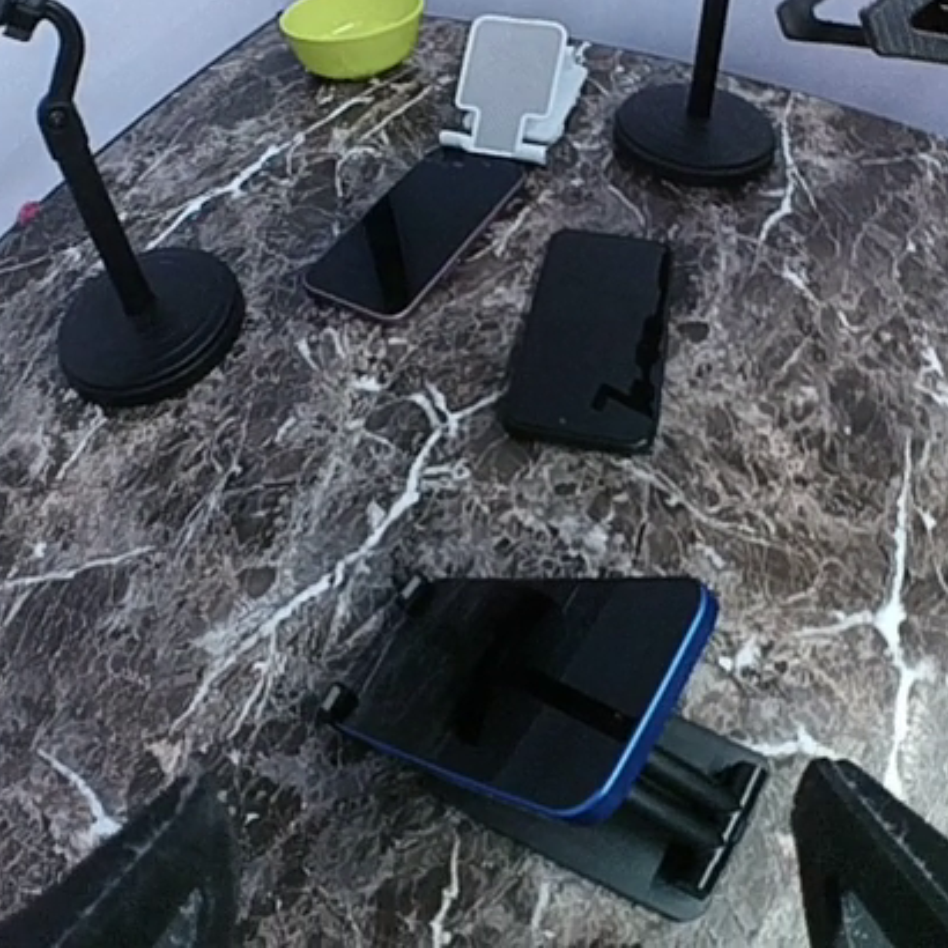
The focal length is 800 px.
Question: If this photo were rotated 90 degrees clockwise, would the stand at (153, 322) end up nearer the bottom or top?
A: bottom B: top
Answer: B: top

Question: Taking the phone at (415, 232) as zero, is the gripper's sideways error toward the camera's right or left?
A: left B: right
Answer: B: right

